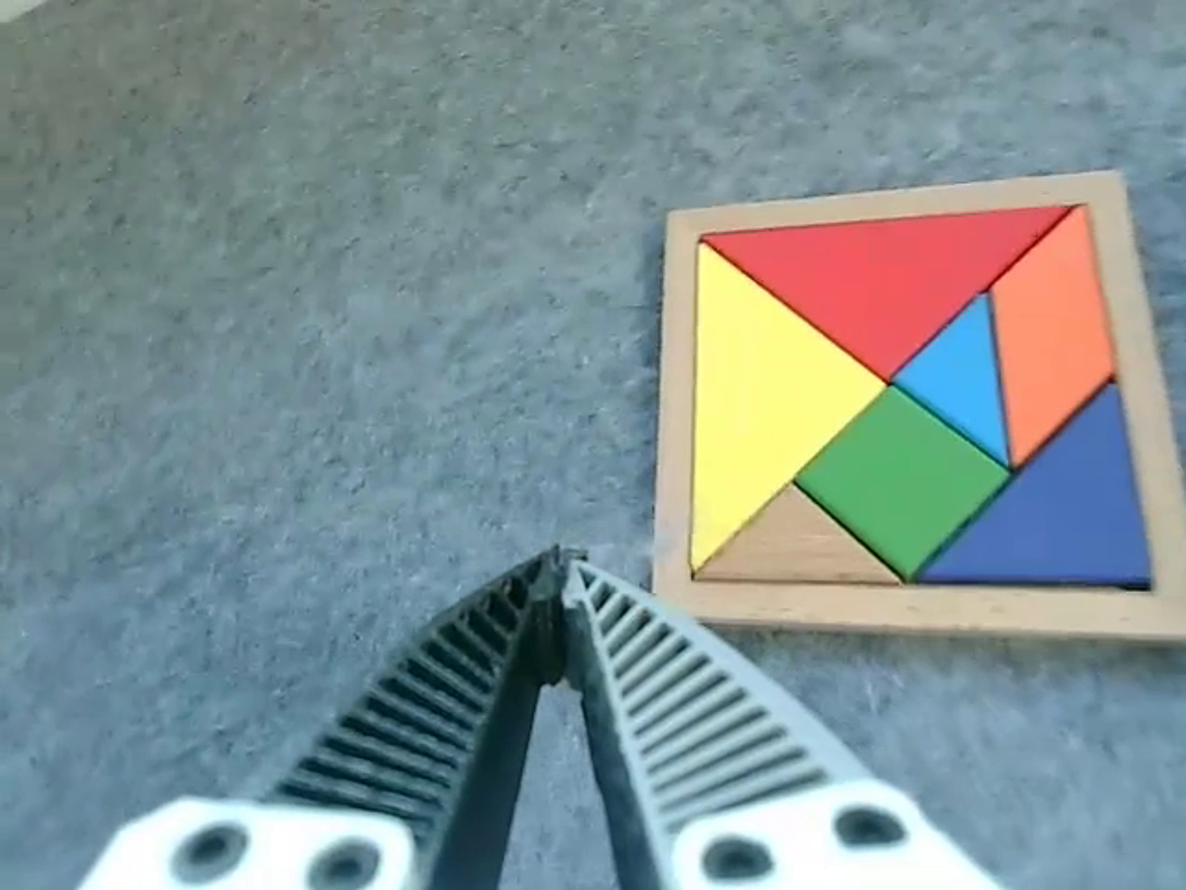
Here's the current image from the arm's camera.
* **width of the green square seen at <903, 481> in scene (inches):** 1.4
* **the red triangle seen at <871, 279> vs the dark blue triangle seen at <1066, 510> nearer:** dark blue triangle
